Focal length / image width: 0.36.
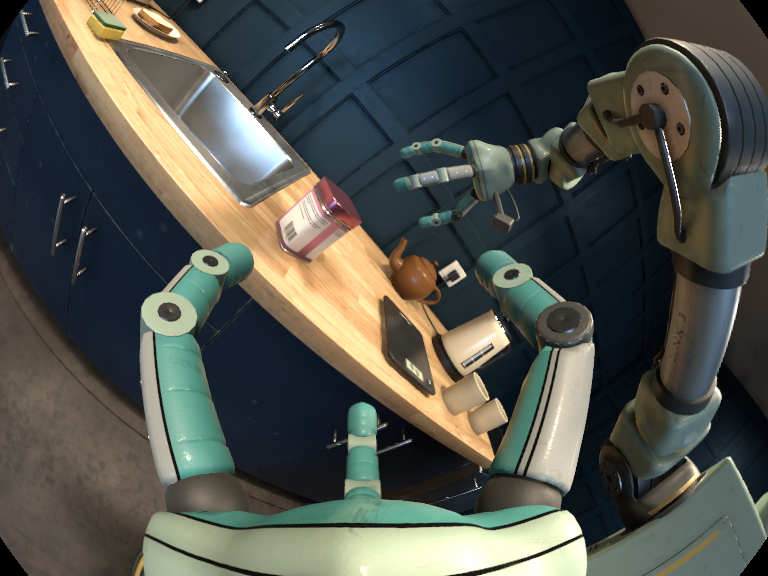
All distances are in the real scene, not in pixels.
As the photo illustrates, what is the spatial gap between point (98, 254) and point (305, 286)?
0.45 m

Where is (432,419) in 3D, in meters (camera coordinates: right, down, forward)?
(0.098, 0.265, 0.507)

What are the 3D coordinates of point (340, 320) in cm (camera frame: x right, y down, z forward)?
(-7.0, 5.3, 44.0)

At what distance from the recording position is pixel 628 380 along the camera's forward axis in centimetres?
147.7

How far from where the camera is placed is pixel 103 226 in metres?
0.30

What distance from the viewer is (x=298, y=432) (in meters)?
0.59

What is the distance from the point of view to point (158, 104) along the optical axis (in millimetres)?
267

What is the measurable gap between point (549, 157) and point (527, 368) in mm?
1399

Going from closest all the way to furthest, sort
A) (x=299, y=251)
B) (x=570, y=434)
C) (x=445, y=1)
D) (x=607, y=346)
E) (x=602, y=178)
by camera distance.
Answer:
(x=570, y=434) < (x=299, y=251) < (x=445, y=1) < (x=602, y=178) < (x=607, y=346)

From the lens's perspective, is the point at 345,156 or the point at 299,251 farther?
the point at 345,156

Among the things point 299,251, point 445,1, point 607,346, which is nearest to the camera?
point 299,251

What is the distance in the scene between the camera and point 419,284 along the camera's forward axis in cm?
79.1

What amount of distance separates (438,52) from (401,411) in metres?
1.02

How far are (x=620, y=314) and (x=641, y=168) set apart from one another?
2.898ft

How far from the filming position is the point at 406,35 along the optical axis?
0.62 meters

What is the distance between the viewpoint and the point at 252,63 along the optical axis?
62.0cm

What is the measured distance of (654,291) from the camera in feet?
3.90

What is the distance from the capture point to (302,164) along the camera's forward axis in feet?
2.52

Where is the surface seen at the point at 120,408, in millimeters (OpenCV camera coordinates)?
(-918, 420, 578)

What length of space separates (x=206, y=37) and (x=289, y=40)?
1.101ft

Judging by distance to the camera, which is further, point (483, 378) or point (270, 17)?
point (483, 378)

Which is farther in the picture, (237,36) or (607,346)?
(607,346)

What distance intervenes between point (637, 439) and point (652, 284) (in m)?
1.78
